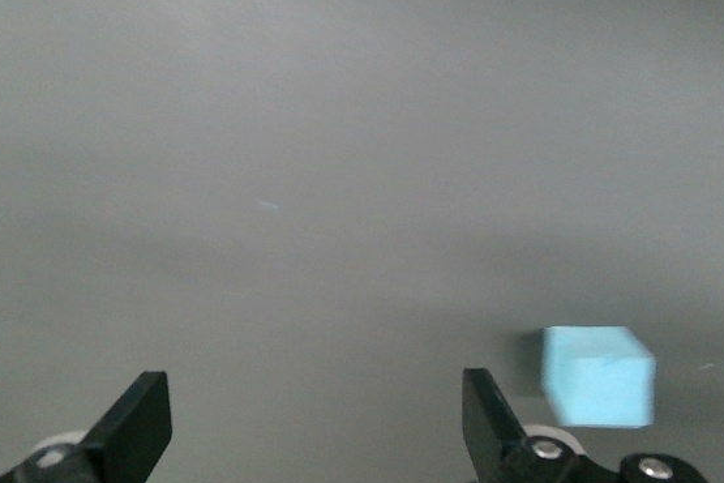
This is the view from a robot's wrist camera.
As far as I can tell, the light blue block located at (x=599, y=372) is 385 millimeters from the camera.
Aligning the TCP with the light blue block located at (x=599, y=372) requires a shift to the right.
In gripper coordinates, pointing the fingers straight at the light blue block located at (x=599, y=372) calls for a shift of 201 millimeters right and 80 millimeters down.
